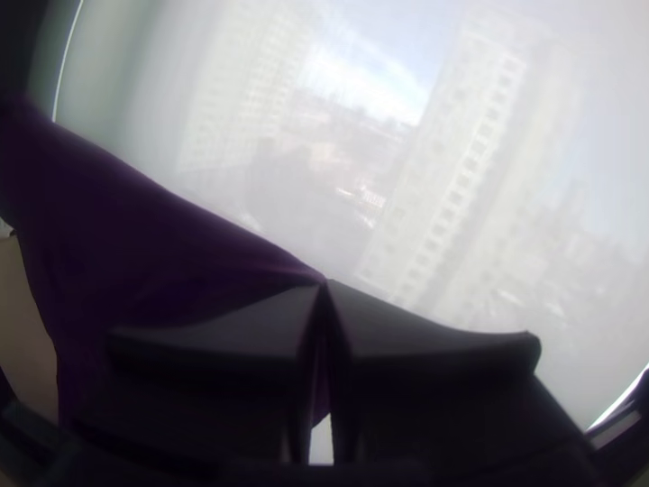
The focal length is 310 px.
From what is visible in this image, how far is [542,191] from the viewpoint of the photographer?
36.7 centimetres

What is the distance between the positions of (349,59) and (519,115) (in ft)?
0.845

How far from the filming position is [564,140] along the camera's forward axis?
1.083 ft

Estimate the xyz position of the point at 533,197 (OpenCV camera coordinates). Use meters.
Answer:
(0.304, -0.059, 0.374)

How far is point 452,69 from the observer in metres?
0.348

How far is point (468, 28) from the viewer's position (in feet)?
1.042

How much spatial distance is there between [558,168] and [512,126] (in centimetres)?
9.7

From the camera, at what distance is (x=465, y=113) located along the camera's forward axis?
1.198 ft

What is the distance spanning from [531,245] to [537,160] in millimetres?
128

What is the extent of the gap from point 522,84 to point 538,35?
0.089m

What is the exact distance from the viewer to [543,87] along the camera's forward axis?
1.035 ft

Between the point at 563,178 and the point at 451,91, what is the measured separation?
215mm

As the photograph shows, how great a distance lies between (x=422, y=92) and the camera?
1.217 feet

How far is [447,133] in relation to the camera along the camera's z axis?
38.1 cm

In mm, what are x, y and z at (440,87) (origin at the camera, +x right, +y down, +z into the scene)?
(159, -208, 362)

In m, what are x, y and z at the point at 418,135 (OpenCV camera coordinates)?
(0.130, -0.146, 0.393)

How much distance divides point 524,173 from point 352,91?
27.5cm

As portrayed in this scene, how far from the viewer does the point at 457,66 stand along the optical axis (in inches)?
13.55
